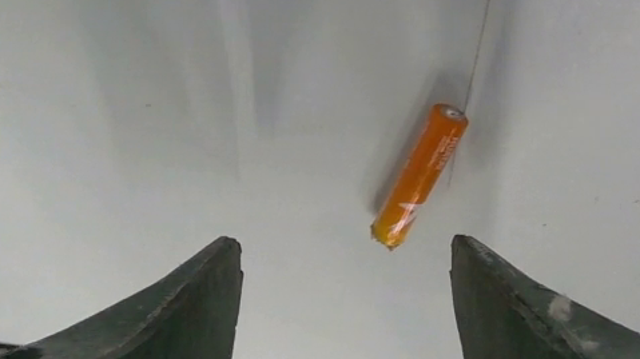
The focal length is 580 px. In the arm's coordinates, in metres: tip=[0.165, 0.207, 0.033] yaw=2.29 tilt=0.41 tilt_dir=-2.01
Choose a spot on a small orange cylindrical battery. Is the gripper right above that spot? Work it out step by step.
Small orange cylindrical battery: at (448, 123)
Going straight down, the gripper lands at: (360, 201)
Error right in the image ≈ 0.023 m
Error up in the image ≈ 0.029 m
Image right, in the arm's axes = (cos(yaw), sin(yaw)) = (cos(2.29), sin(2.29)) = (-0.659, 0.752)
Image up, in the arm's axes = (-sin(yaw), cos(yaw)) = (-0.752, -0.659)
Move = error right · image right + error up · image up = 0.023 · (-0.659, 0.752) + 0.029 · (-0.752, -0.659) = (-0.037, -0.002) m
Target = tip + move = (0.165, 0.207) + (-0.037, -0.002) = (0.128, 0.205) m
Distance to move = √((-0.037)² + (-0.002)²) = 0.037 m
Lined up (within 0.02 m)? 0.037 ≥ 0.02, so no
